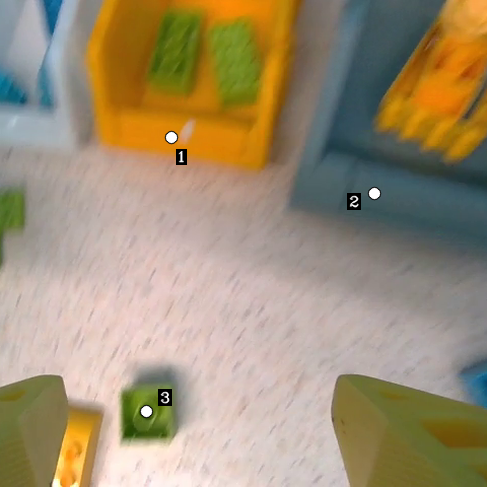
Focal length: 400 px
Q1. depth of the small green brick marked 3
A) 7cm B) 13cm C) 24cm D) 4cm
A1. C)

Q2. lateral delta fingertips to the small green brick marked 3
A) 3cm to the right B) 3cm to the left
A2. B)

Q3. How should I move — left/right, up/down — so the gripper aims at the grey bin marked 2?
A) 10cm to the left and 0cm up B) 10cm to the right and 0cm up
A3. B)

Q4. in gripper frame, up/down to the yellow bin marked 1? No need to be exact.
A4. 2cm up.

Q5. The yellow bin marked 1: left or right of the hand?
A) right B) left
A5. B)

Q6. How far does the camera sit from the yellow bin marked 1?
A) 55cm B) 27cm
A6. B)

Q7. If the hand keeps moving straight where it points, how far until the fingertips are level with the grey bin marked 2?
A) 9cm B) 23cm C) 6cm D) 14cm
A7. D)

